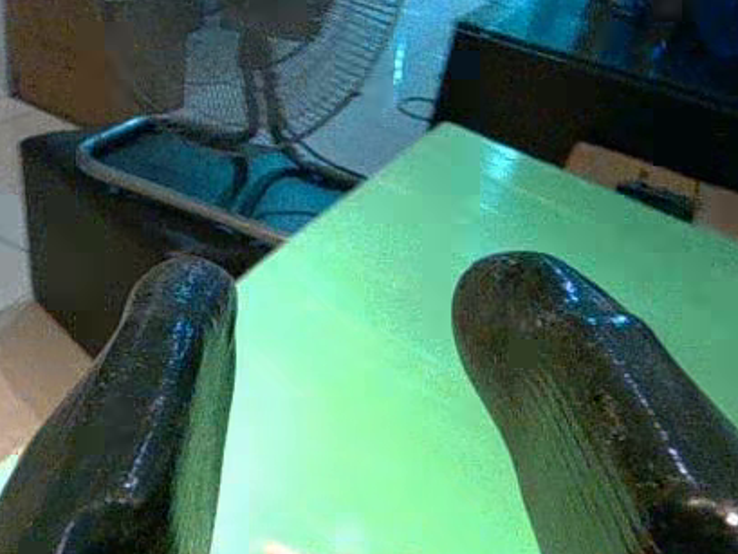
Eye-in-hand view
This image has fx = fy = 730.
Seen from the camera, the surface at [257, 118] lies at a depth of 921 millimeters.
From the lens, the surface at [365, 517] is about 319 millimeters away.
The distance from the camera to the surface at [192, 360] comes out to 72 millimeters.
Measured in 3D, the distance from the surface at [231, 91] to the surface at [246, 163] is 118 millimeters.
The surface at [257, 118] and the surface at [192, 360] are 885 millimeters apart.
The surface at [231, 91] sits 900 millimeters from the camera.
